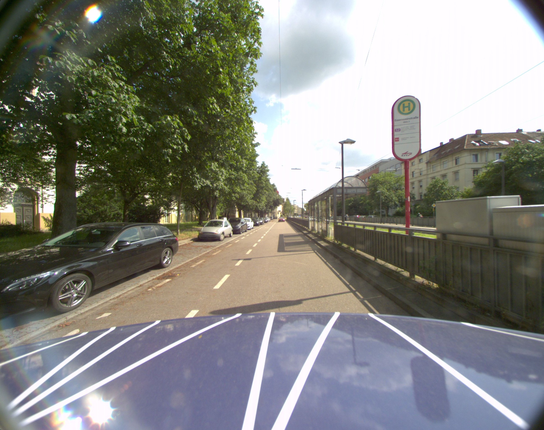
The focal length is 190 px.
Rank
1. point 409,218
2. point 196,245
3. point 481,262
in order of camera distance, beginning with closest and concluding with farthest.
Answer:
1. point 481,262
2. point 409,218
3. point 196,245

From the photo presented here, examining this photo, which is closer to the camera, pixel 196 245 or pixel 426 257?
pixel 426 257

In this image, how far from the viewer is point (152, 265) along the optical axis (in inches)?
231

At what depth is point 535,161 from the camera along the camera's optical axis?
18.7 meters

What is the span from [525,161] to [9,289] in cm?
3413

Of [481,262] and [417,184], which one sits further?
[417,184]

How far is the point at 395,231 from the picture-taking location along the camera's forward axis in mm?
17172

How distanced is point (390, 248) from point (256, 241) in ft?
31.0

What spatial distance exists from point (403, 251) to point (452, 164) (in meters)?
57.3

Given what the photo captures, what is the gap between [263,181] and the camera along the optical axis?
36.6 metres

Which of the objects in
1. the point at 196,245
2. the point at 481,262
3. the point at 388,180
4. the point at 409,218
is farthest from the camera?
the point at 388,180

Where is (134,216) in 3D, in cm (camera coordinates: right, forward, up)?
(-1907, 2624, 9)

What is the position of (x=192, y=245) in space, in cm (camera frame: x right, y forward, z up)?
(-479, 1138, -171)

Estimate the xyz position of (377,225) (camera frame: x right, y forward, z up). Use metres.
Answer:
(12.60, 23.13, -1.04)

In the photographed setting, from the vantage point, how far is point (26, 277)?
9.93 ft

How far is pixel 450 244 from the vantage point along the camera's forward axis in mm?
2825

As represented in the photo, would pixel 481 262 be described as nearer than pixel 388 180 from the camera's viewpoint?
Yes

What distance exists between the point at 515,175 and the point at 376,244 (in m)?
27.2

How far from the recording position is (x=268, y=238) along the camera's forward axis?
47.0 feet

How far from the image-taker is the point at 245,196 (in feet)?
94.0

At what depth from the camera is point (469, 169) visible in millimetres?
40860

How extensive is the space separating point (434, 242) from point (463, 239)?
1.71 feet

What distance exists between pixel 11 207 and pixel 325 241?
29815mm
